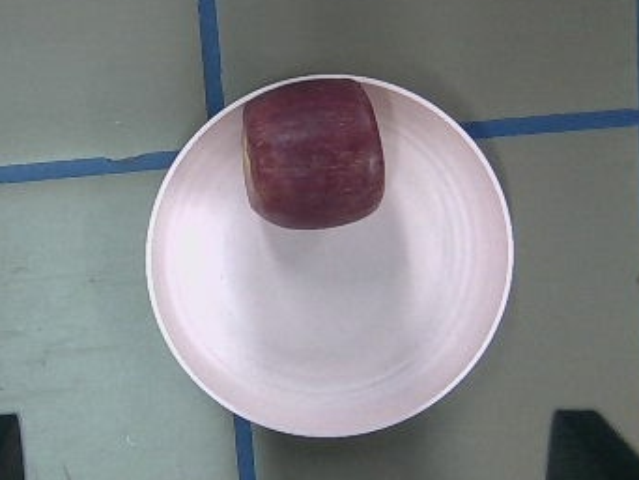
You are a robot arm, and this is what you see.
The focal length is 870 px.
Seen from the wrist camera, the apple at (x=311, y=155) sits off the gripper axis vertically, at 2 centimeters up.
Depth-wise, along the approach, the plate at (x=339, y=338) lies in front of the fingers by 33 centimeters.
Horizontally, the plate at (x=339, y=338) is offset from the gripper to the right.
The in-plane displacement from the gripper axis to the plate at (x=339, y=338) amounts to 5 centimeters right and 10 centimeters down.
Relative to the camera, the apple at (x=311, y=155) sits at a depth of 41 centimeters.
